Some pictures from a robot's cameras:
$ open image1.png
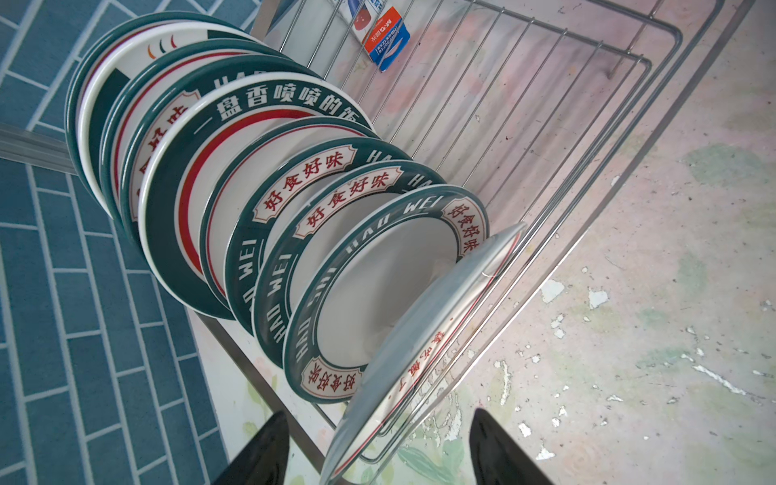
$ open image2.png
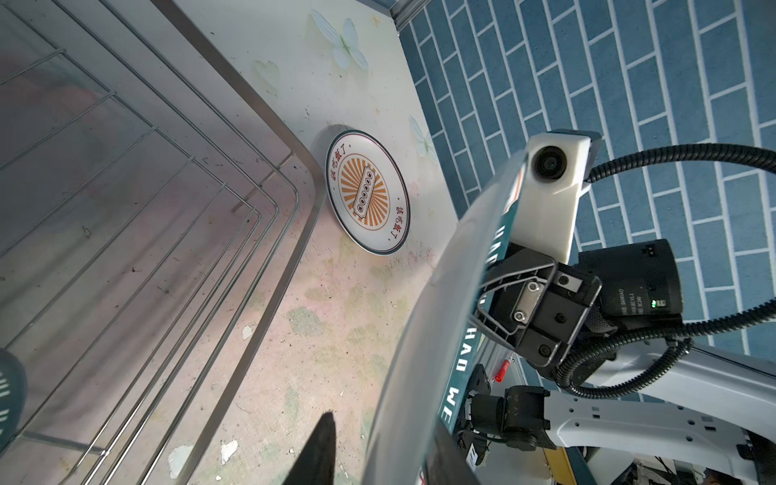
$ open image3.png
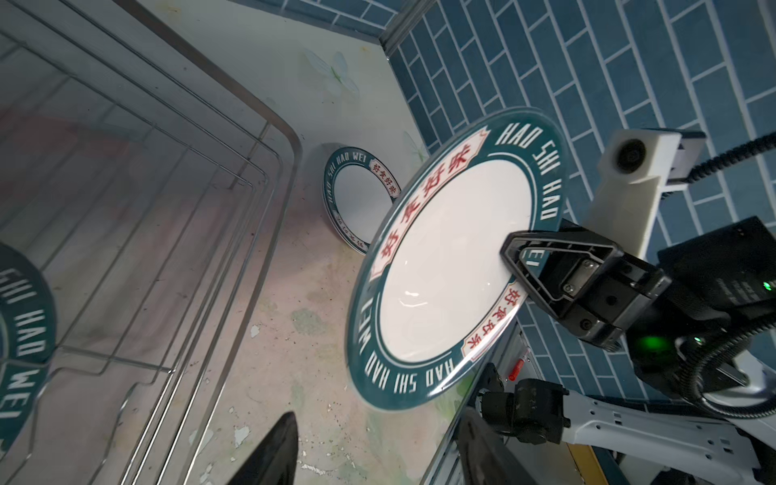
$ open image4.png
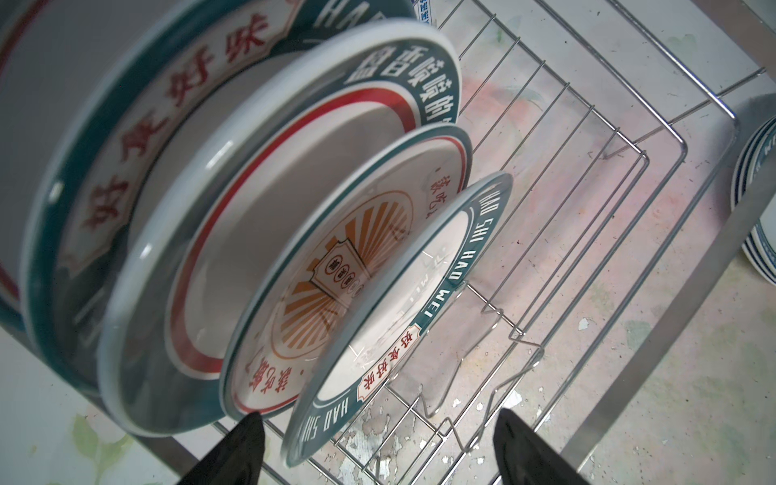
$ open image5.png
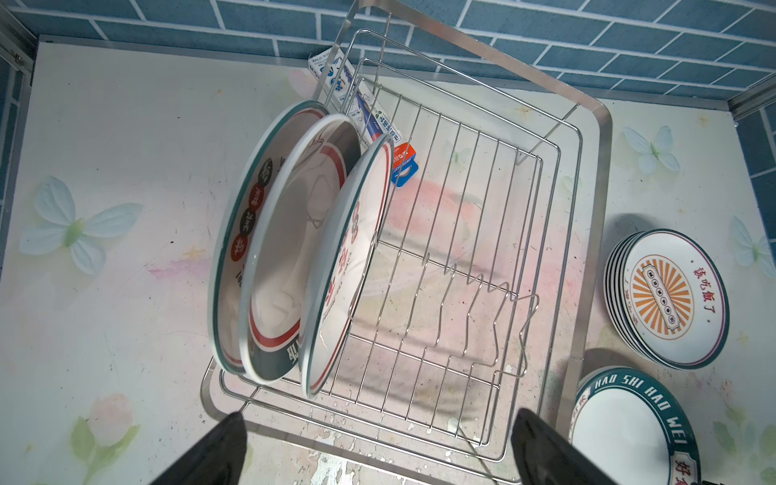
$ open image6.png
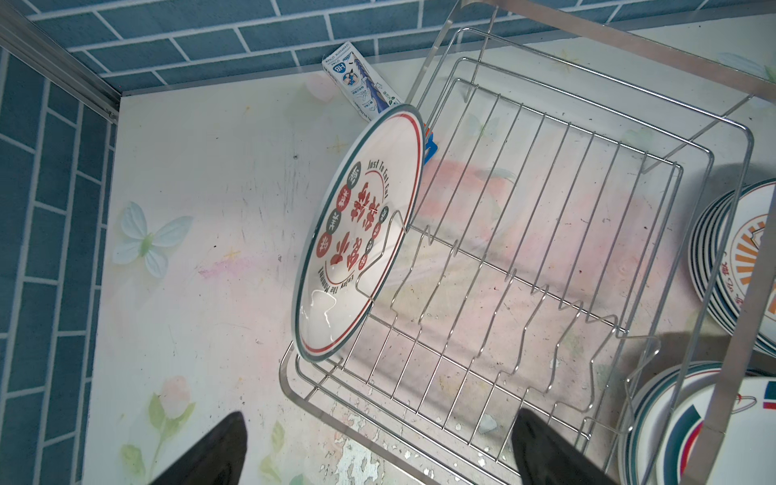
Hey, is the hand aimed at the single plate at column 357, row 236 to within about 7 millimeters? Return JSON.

{"value": false}

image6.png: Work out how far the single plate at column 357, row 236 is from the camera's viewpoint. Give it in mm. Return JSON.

{"value_mm": 212}

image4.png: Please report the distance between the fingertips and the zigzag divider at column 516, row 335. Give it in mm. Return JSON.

{"value_mm": 222}

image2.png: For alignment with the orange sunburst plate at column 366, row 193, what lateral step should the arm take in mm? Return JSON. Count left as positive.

{"left_mm": 12}

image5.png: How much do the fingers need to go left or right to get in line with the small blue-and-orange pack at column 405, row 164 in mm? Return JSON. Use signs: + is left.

{"left_mm": -43}

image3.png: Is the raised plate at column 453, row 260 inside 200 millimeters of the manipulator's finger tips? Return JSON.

{"value": true}

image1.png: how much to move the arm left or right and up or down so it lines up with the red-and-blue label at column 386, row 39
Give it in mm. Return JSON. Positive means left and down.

{"left_mm": -15, "down_mm": -162}

